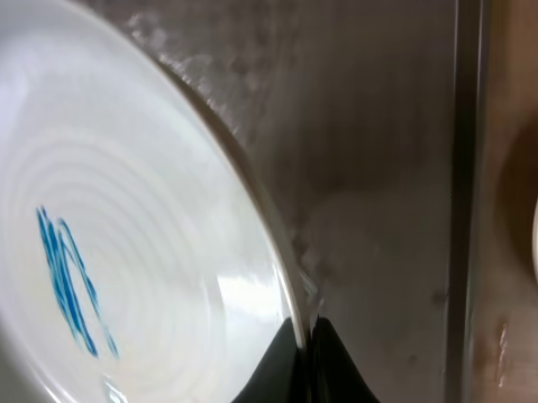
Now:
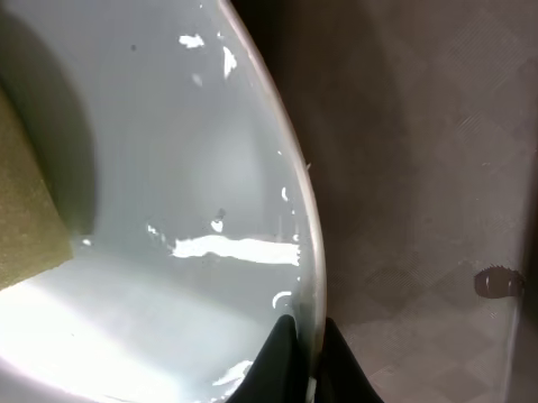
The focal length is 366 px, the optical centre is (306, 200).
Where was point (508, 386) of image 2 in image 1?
[447, 347]
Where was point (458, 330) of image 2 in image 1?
[426, 319]
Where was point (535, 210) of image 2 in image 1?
[450, 272]
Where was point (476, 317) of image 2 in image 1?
[433, 313]
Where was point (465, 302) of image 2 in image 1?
[429, 306]
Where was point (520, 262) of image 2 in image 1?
[447, 290]
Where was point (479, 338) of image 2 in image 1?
[434, 323]
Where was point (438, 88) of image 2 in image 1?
[419, 231]
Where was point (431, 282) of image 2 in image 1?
[416, 297]
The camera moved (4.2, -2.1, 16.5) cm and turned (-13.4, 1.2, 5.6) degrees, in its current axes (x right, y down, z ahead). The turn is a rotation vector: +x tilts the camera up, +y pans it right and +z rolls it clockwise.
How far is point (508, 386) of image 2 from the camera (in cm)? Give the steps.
Same point in image 1: (447, 347)
Lens distortion: small
Without the rotation = (447, 347) rotated by (13.4, -1.2, -5.6) degrees = (439, 241)
Parallax in y = 241 − 386 = -145 px
Pixels from centre = 241 − 200 = 41 px
Depth = (focal length × move down − pixels from centre × move ahead) / parallax = (366 × (-2.1) − 41 × 16.5) / (-145) = (-768.6 − 676.5) / (-145) = -1445.1 / (-145) = 10.0 cm
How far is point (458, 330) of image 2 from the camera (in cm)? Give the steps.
Same point in image 1: (426, 319)
Lens distortion: small
Without the rotation = (426, 319) rotated by (13.4, -1.2, -5.6) degrees = (419, 218)
Parallax in y = 218 − 330 = -112 px
Pixels from centre = 218 − 200 = 18 px
Depth = (focal length × move down − pixels from centre × move ahead) / parallax = (366 × (-2.1) − 18 × 16.5) / (-112) = (-768.6 − 297) / (-112) = -1065.6 / (-112) = 9.5 cm
